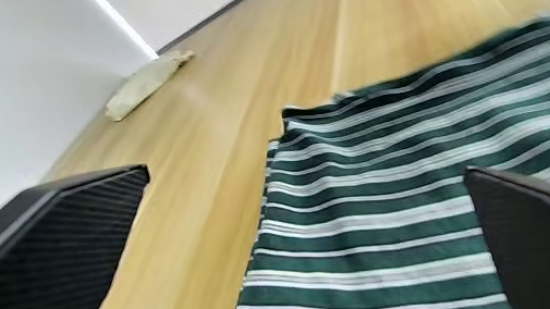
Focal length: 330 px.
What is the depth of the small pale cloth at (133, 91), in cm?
70.4
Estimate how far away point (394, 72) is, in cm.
30.2
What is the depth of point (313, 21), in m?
0.487
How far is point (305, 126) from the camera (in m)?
0.305
